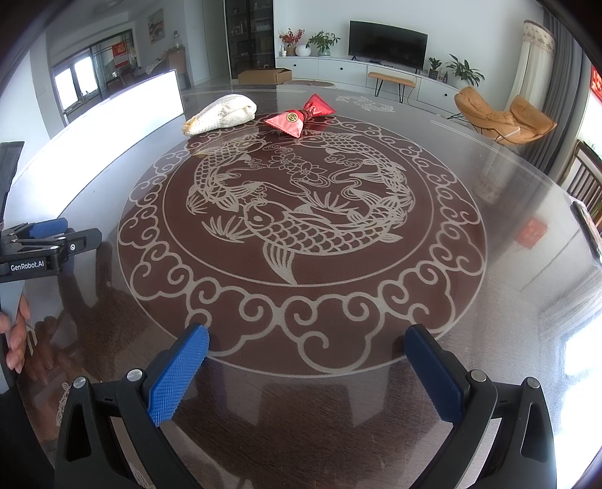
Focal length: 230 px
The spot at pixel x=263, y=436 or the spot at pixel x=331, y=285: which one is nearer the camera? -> spot at pixel x=263, y=436
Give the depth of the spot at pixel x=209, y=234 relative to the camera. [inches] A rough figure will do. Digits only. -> 6
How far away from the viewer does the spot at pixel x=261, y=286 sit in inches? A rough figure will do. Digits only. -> 5
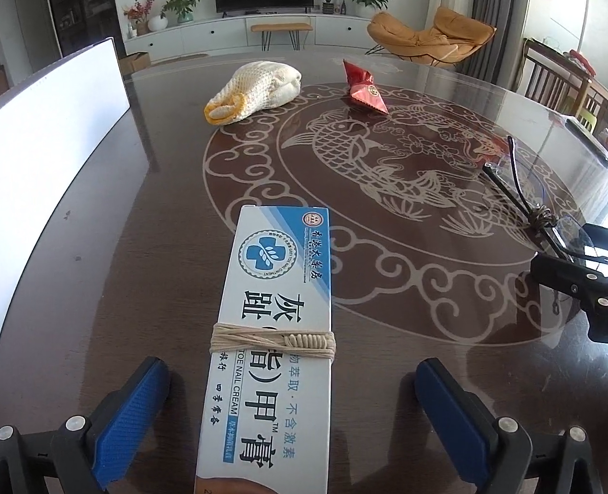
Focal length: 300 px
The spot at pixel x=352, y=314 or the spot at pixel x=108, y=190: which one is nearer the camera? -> spot at pixel x=352, y=314
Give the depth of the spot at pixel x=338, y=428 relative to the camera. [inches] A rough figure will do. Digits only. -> 4
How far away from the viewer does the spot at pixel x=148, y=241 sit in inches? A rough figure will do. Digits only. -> 6
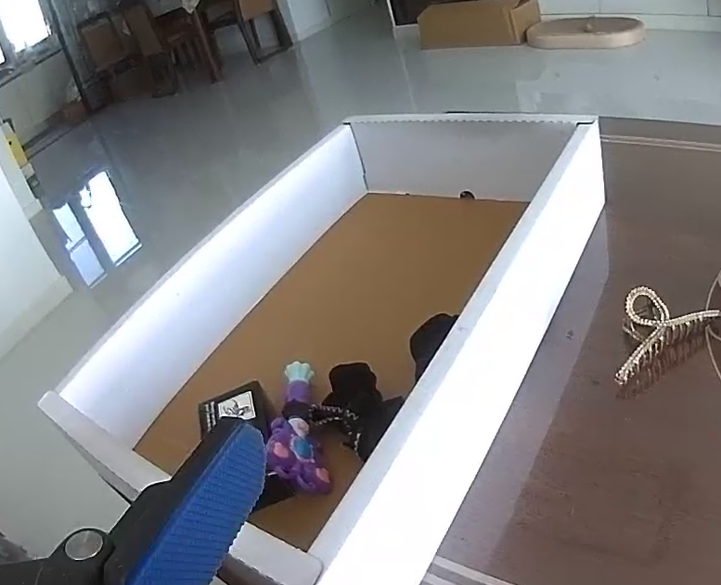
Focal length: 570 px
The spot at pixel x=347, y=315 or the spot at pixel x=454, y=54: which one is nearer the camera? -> spot at pixel x=347, y=315
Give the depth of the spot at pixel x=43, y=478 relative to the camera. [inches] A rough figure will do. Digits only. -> 53
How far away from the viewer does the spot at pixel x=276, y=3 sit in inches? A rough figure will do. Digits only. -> 159
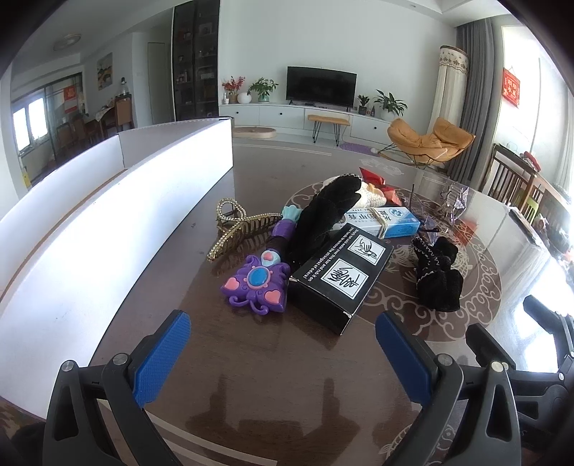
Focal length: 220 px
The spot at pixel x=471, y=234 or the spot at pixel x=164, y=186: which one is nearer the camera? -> spot at pixel x=164, y=186
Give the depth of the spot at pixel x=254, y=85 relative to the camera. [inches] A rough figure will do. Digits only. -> 91
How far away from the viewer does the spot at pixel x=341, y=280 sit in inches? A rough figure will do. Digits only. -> 6
